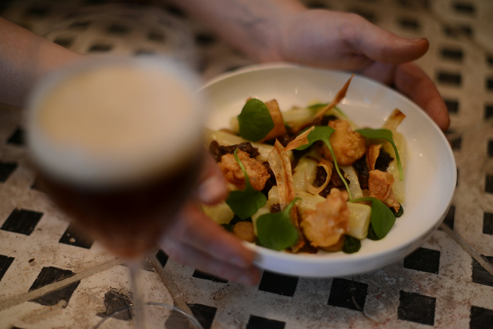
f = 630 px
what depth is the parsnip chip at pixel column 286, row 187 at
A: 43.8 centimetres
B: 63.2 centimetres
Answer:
A
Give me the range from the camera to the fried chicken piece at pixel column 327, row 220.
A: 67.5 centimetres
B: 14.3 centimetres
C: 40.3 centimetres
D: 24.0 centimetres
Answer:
C
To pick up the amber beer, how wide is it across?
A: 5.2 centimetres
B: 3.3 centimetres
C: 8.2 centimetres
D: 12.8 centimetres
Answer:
C
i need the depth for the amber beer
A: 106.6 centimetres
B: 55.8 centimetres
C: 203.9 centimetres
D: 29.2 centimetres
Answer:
D
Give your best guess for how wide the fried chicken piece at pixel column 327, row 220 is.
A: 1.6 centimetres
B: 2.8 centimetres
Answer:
B
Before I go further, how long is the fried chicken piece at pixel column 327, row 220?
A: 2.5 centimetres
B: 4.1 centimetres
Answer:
B
